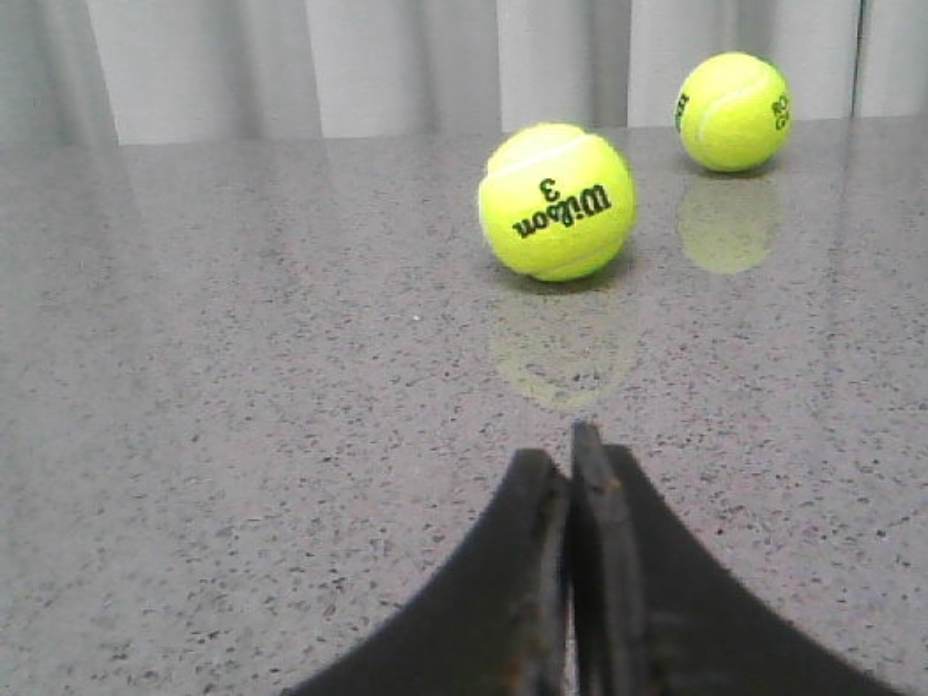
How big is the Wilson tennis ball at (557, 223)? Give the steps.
Actual span ≈ 6.9 cm
Edge pixels: (557, 124), (557, 279)
Span in the image = 279 - 124 = 155 px
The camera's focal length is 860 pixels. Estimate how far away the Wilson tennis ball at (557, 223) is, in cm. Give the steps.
Distance = focal length · actual span / span in the image = 860 · 6.9 / 155 = 38.3 cm
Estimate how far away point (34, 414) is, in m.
0.319
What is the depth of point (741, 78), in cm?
50.6
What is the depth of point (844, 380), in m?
0.306
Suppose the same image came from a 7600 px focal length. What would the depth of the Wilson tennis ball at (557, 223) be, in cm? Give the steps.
Distance = focal length · actual span / span in the image = 7600 · 6.9 / 155 = 338.3 cm
